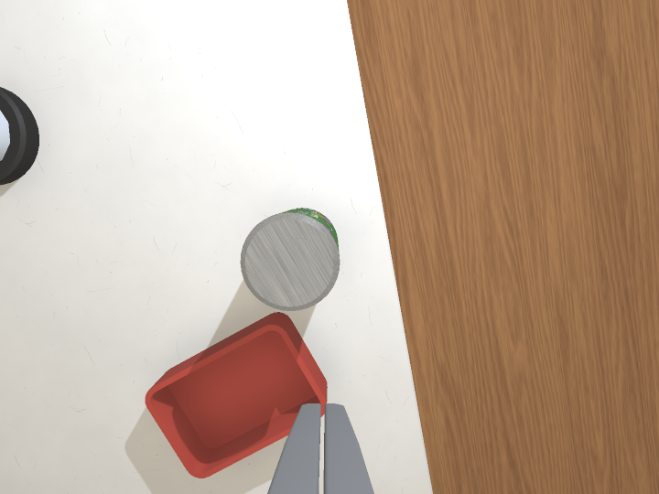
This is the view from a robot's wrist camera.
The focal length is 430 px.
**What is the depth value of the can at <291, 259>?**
Estimated at 28.0cm.

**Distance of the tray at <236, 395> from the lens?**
Roughly 41.7cm from the viewpoint.

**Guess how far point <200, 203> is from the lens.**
Estimated at 39.8cm.

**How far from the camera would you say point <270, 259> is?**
28.0cm.

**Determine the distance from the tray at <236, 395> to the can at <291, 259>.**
Roughly 20.4cm.

